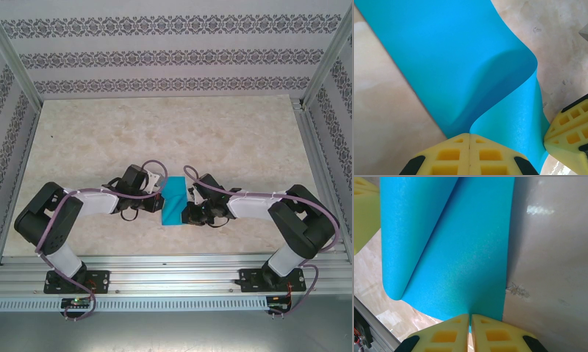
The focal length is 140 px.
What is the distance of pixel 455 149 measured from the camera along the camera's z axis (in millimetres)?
70

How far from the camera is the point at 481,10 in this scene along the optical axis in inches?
4.55

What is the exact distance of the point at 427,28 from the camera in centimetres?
9.3

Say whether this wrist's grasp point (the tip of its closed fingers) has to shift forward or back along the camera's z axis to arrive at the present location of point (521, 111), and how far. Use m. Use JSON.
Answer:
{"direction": "forward", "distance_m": 0.022}

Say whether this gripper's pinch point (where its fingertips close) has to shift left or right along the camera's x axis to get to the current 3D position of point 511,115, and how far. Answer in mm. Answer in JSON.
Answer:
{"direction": "right", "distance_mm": 32}

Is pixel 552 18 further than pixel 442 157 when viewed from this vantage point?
Yes

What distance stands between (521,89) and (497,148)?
0.067 metres

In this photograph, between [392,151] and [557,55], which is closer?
[392,151]

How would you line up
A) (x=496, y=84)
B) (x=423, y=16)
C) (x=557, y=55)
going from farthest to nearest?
(x=557, y=55)
(x=496, y=84)
(x=423, y=16)

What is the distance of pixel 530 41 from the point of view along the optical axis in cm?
14.5

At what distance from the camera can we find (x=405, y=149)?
0.083 m

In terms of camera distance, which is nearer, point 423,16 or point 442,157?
point 442,157

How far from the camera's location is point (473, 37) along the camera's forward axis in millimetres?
110

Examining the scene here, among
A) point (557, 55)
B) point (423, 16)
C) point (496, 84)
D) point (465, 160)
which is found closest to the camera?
point (465, 160)

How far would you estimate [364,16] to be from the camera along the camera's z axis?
0.078 meters

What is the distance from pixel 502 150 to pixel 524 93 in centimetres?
6.8

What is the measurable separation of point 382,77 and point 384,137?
0.033 meters

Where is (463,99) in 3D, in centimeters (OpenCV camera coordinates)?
(-0.3, 0.7, 10.2)

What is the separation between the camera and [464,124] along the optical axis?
0.100m

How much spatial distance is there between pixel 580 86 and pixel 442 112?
0.191 metres

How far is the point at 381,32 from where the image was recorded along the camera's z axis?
81mm

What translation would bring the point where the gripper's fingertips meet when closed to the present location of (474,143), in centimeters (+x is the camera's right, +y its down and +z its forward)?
(0.2, -0.5, -1.8)

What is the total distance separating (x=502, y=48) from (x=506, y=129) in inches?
2.62

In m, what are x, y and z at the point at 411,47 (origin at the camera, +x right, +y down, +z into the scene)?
(-0.035, -0.025, 0.088)

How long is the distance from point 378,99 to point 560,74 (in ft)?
0.591

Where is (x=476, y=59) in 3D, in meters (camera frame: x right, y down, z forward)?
(0.006, -0.022, 0.110)

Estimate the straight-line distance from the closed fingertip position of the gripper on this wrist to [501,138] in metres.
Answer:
0.026
